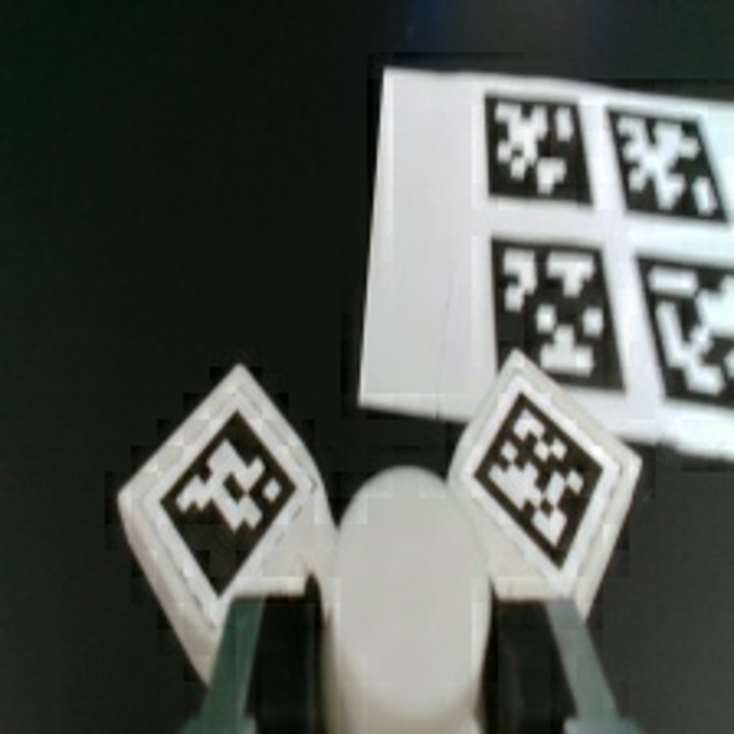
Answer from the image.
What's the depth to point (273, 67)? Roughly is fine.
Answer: 28 cm.
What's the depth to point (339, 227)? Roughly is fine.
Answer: 23 cm.
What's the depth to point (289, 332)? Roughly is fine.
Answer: 21 cm.
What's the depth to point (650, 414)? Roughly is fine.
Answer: 19 cm.
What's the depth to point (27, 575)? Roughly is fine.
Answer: 16 cm.
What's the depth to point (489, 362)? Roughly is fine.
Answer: 20 cm.
